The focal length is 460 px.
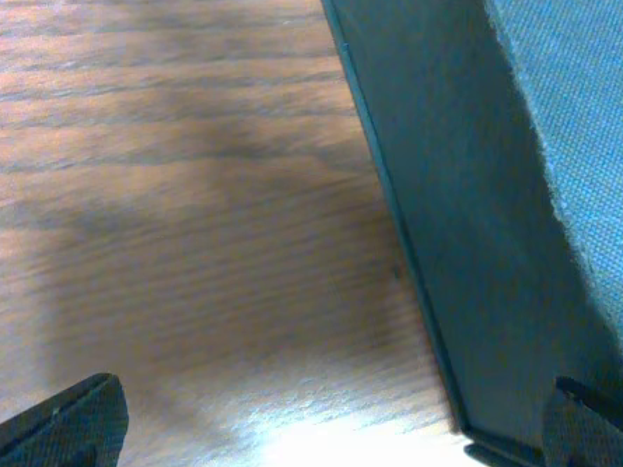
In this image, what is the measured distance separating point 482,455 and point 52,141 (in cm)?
17.1

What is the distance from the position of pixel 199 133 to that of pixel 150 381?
8.1cm

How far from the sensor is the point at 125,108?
6.04 inches

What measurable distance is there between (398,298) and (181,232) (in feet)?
0.25

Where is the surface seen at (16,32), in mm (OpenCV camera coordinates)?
(-96, -66, 152)

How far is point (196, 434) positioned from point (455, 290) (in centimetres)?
9.0

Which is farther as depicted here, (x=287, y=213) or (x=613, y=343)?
(x=287, y=213)

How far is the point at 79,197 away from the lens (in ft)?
0.48

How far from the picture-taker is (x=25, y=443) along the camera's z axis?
70 millimetres

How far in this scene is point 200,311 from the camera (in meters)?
0.14

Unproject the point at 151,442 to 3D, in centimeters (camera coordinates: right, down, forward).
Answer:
(-4.7, 6.2, 13.5)

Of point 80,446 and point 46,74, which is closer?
point 80,446

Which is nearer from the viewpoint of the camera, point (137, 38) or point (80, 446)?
point (80, 446)

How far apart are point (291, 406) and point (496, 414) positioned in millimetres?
62

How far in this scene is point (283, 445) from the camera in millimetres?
141

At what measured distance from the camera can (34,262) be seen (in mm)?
140

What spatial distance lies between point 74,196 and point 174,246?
0.03 meters

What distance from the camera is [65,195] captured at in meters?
0.14

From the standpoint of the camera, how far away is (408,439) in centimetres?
14.8

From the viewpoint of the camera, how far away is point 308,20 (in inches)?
6.75

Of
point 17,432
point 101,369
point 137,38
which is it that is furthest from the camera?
point 137,38

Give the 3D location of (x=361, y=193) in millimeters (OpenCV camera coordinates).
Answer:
(18, -14, 162)

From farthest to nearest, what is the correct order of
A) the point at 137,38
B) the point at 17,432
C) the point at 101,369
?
the point at 137,38 → the point at 101,369 → the point at 17,432
